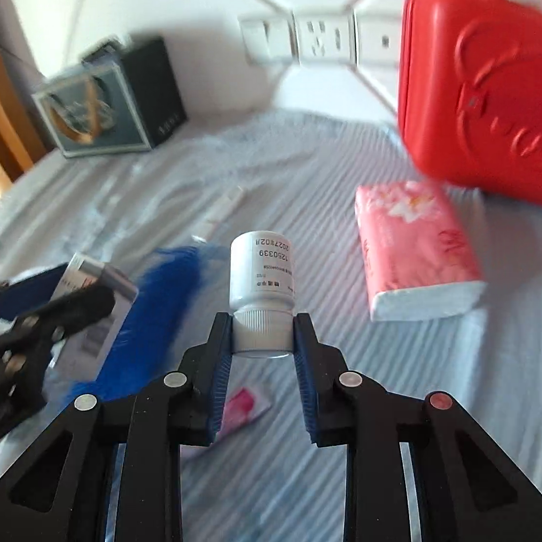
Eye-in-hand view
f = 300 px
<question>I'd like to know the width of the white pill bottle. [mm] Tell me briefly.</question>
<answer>Looks like 26 millimeters.</answer>
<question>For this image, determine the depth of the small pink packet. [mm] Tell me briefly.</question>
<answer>197 millimeters, roughly.</answer>
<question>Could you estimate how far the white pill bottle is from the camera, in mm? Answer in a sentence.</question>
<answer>It's roughly 118 millimeters from the lens.</answer>
